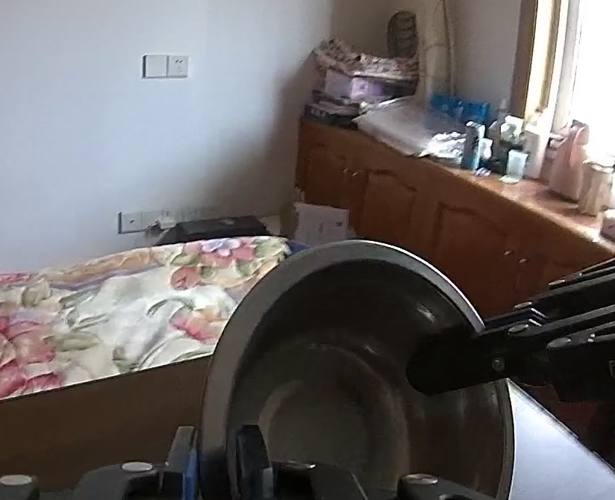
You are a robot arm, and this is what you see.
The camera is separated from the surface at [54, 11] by 1.51 metres.
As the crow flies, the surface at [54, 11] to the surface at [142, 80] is 0.39 metres.
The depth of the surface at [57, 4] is 1.51 metres.
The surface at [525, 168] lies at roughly 1.60 metres from the camera.
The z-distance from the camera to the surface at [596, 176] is 1.32 metres.
